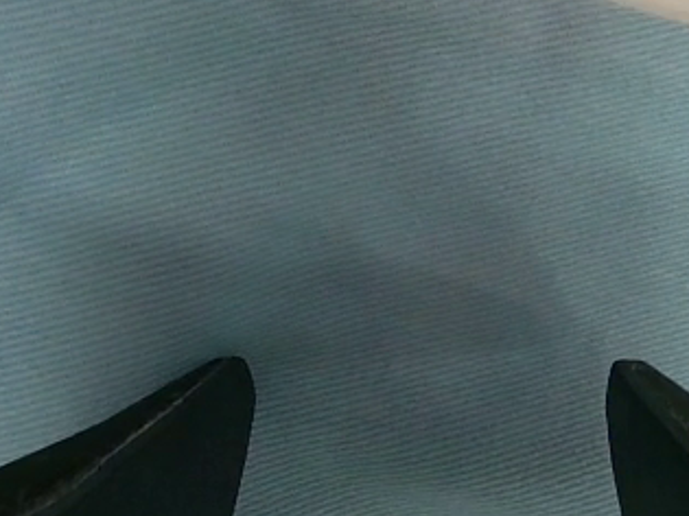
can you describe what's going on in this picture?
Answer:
a bluish-grey cloth with fine ribbed lines and some soft wrinkles fills nearly the whole view. two black gripper fingertips poke in from the bottom left and bottom right, with nothing held between them. a small pale beige patch shows in the top right corner.
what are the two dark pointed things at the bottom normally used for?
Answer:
gripping and picking things up
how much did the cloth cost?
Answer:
there's no way to tell its price from the photo.
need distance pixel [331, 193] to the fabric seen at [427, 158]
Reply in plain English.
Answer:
18 millimetres or so.
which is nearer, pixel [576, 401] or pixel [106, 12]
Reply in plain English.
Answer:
pixel [106, 12]
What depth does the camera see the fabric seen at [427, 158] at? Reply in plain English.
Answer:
Close to 149 millimetres.
